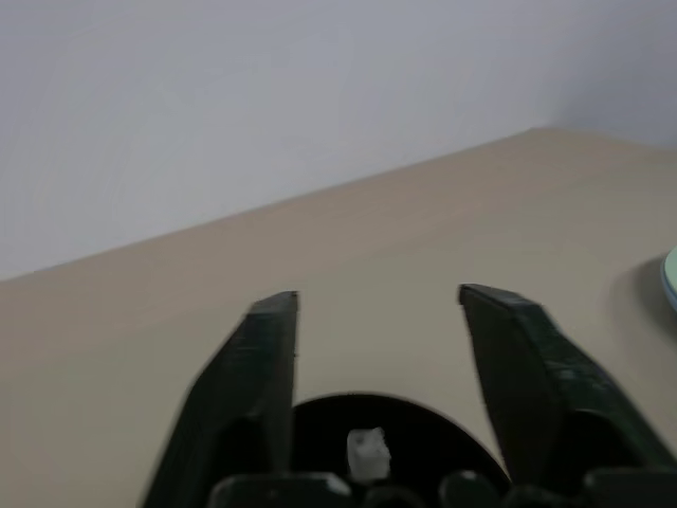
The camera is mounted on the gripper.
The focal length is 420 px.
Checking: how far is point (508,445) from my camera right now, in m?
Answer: 0.075 metres
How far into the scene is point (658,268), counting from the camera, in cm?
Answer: 33.1 centimetres
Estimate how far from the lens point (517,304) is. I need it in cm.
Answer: 7.9 centimetres
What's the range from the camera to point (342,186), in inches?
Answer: 21.1 inches
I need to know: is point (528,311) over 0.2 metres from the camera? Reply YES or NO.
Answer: NO
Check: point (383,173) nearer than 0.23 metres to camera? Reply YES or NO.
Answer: NO
